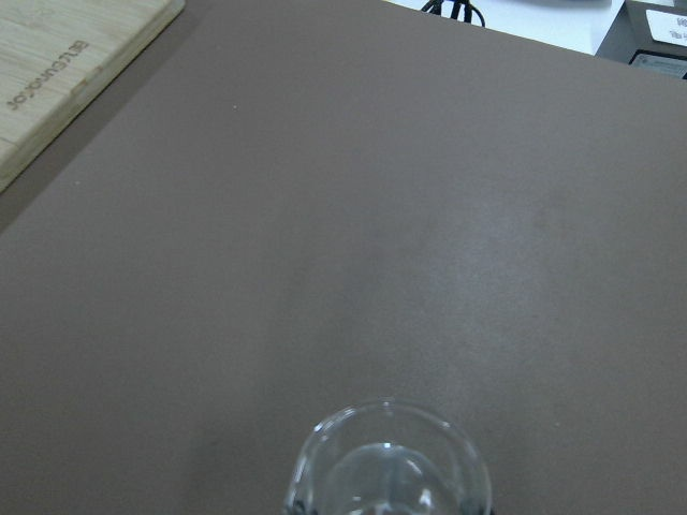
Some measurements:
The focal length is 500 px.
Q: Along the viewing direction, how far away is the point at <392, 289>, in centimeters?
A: Around 26.4 cm.
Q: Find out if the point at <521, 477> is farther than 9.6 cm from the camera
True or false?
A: true
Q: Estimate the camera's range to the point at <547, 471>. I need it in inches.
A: Its depth is about 8.6 in.
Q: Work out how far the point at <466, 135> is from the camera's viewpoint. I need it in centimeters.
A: Roughly 32.4 cm.
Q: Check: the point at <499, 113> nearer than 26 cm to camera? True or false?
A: false
